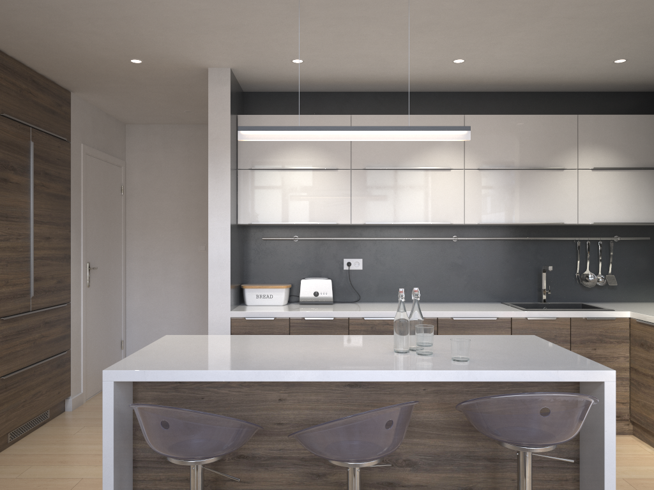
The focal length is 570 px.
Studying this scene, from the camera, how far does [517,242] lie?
4426 mm

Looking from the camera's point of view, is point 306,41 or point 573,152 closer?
point 306,41

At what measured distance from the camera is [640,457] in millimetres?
3466

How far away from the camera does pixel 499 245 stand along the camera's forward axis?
4.43 metres

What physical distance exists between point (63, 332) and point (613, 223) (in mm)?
4159

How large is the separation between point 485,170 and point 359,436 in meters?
2.79

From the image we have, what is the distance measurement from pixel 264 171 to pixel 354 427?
104 inches

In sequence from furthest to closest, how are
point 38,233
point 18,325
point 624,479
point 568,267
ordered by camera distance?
point 568,267 > point 38,233 > point 18,325 > point 624,479

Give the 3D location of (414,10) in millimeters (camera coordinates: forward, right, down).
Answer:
(2895, 449, -1200)

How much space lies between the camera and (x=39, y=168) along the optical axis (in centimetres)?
394

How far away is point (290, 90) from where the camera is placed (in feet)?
14.4

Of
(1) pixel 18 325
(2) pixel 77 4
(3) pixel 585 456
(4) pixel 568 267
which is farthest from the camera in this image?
(4) pixel 568 267

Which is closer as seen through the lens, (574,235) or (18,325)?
(18,325)

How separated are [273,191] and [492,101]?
187 centimetres

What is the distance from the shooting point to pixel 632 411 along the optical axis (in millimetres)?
3793

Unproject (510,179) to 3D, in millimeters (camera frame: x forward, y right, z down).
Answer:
(4108, 1332, -475)

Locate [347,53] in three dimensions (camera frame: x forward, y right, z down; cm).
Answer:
(355, 13, -120)

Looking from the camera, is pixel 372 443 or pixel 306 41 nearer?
pixel 372 443

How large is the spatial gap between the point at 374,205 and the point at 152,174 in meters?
2.61

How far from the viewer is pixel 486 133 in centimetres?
411

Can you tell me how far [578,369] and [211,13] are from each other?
2.41 meters

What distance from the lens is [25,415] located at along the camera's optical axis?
3.77m

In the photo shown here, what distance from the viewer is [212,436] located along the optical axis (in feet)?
6.01
